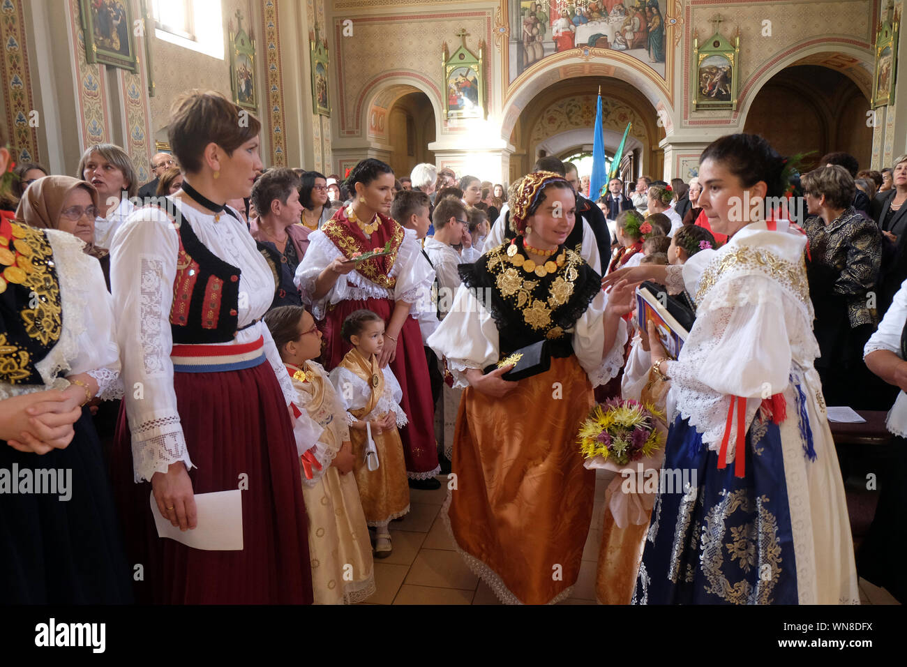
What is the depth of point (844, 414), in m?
3.018
